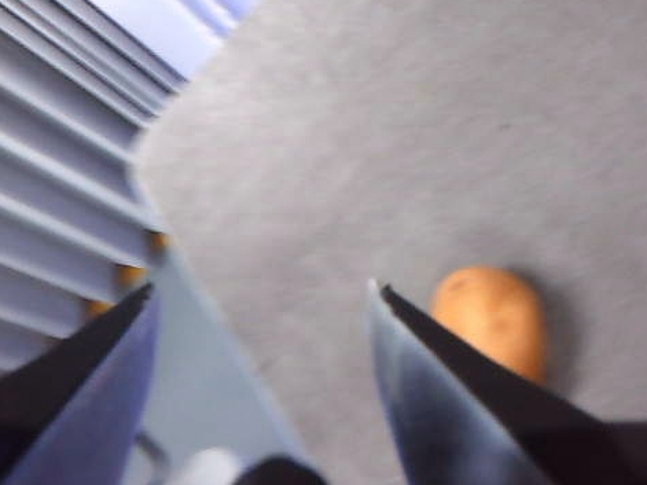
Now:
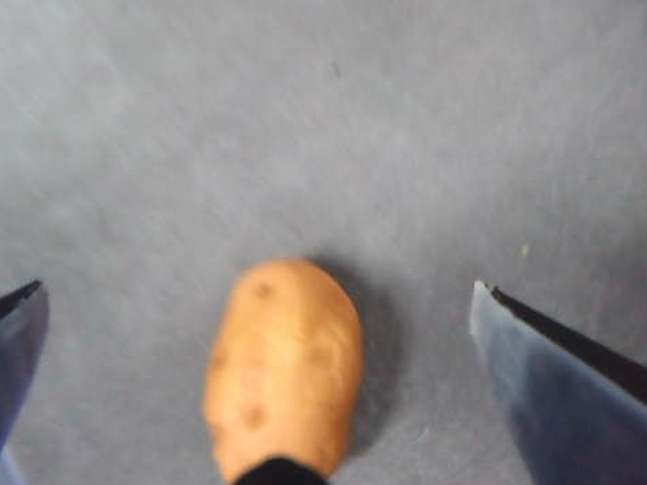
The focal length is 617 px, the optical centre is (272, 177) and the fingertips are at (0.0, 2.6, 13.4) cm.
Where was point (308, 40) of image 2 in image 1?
[480, 108]
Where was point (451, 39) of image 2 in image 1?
[597, 85]
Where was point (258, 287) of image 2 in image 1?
[452, 284]
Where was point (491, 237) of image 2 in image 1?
out of view
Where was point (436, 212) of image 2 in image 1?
[600, 221]
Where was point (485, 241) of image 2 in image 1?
[645, 239]
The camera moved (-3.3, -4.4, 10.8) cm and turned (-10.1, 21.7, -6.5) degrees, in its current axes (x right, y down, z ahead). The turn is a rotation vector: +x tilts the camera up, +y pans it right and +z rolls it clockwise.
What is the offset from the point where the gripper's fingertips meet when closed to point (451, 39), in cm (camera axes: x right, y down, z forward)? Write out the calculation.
In image 1: (597, 85)
Lens distortion: small
With the camera's turn undone = (597, 85) rotated by (10.1, -21.7, 6.5) degrees = (357, 9)
Shift in x = 357 - 451 = -94 px
Pixels from centre = 357 - 272 = 85 px
Depth = (focal length * move right - pixels from centre * move ahead) / shift = (617 * (-3.3) - 85 * 10.8) / (-94) = (-2036.1 - 918) / (-94) = -2954.1 / (-94) = 31.4 cm
Right of the camera = (x - centre x) * depth / focal length = (451 - 272) * 31.4 / 617 = 9.1 cm
Down from the camera = (y - centre y) * depth / focal length = (39 - 177) * 31.4 / 617 = -7.0 cm
Offset = (right, down, depth) - fingertips = (9.1, -7.0, 31.4) - (0.0, 2.6, 13.4) = (9.1, -9.6, 18.0) cm
Would the fingertips close on that exact spot? no
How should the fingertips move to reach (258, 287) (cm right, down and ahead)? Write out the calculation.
In image 1: (452, 284)
Lens distortion: small
With the camera's turn undone = (452, 284) rotated by (10.1, -21.7, 6.5) degrees = (206, 177)
Shift in y = 177 - 287 = -110 px
Pixels from centre = 177 - 177 = 0 px
Depth = (focal length * move down - pixels from centre * move ahead) / shift = (617 * (-4.4) - 0 * 10.8) / (-110) = (-2714.8 - 0) / (-110) = -2714.8 / (-110) = 24.7 cm
Right of the camera = (x - centre x) * depth / focal length = (258 - 272) * 24.7 / 617 = -0.6 cm
Down from the camera = (y - centre y) * depth / focal length = (287 - 177) * 24.7 / 617 = 4.4 cm
Offset = (right, down, depth) - fingertips = (-0.6, 4.4, 24.7) - (0.0, 2.6, 13.4) = (-0.6, 1.8, 11.3) cm
Would the fingertips close on that exact spot? no
